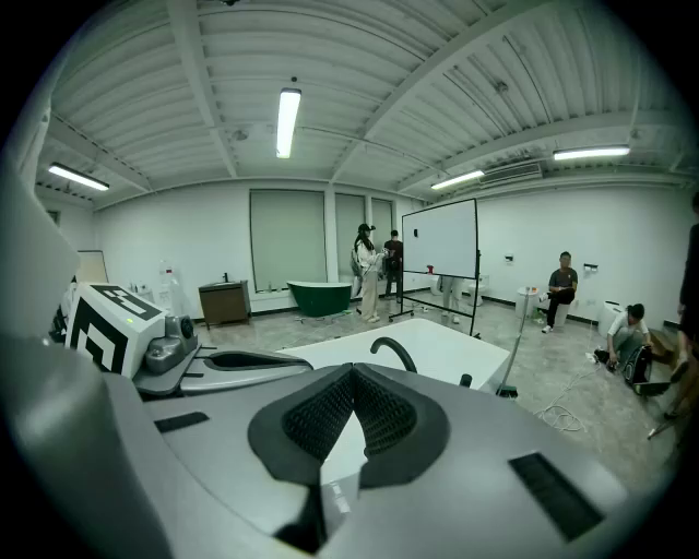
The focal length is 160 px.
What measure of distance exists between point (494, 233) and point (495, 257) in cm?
66.3

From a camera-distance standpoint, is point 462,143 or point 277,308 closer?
point 462,143

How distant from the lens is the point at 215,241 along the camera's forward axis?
11.358ft

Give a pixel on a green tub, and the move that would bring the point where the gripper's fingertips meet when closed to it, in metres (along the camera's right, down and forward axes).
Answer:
[320,294], offset (-0.629, 0.323, 3.368)

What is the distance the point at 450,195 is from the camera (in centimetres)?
445.0

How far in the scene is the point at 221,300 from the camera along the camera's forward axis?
10.357 ft

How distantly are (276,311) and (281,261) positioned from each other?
133.7 cm

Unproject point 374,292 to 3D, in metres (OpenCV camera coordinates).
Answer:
(0.458, 0.300, 3.173)

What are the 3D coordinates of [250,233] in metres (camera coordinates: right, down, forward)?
(-2.564, -1.121, 3.810)

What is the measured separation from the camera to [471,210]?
6.213 feet

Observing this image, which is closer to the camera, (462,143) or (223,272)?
(462,143)

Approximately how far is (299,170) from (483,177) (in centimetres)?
490.6

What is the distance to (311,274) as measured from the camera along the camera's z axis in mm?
4536

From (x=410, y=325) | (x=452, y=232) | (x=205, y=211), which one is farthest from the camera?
(x=205, y=211)

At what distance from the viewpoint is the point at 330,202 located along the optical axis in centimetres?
443.9

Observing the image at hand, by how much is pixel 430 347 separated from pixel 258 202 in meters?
4.773

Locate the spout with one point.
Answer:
[403, 353]

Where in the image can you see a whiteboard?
(439, 240)

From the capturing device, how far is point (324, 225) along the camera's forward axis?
4499 mm

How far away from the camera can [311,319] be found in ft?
11.936
